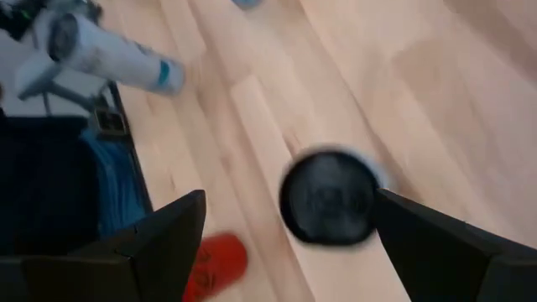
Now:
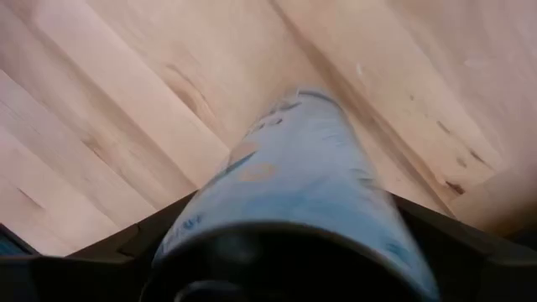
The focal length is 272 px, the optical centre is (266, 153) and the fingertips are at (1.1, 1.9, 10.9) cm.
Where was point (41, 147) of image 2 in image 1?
[197, 154]
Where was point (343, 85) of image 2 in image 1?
[384, 152]
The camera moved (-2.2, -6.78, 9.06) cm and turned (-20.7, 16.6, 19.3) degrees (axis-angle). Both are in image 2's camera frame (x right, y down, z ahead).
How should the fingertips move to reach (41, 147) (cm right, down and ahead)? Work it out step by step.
Same point in image 1: (197, 154)
Lens distortion: small
With the camera's turn undone = (197, 154) rotated by (20.7, -16.6, -19.3) degrees = (85, 89)
Disparity in y = 89 - 147 = -58 px
Pixels from centre = 89 - 153 = -64 px
Depth = (focal length × move down - pixels from centre × move ahead) / disparity = (272 × (-6.78) - (-64) × 9.06) / (-58) = (-1844.16 - (-579.84)) / (-58) = -1264.32 / (-58) = 21.8 cm
Right of the camera ≈ -18.3 cm
Down from the camera ≈ -0.5 cm
Offset = (right, down, depth) - fingertips = (-18.3, -0.5, 21.8) - (1.1, 1.9, 10.9) = (-19.4, -2.4, 10.9) cm
Is that point where the fingertips would close? no
